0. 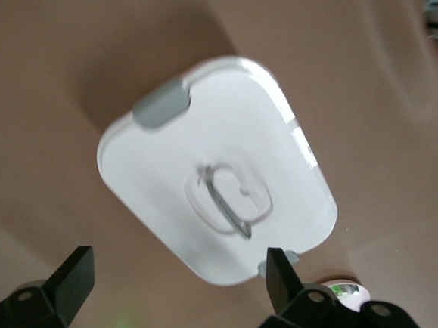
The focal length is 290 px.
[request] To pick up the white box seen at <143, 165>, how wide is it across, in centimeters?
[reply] 23.9
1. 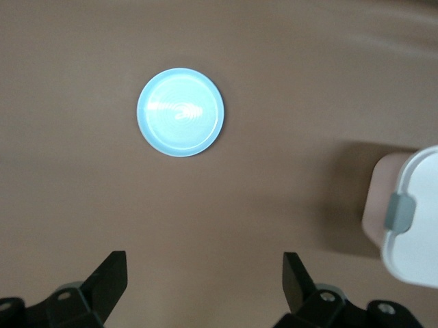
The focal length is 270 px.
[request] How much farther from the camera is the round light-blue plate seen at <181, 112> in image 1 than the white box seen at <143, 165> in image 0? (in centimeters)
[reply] 22.1
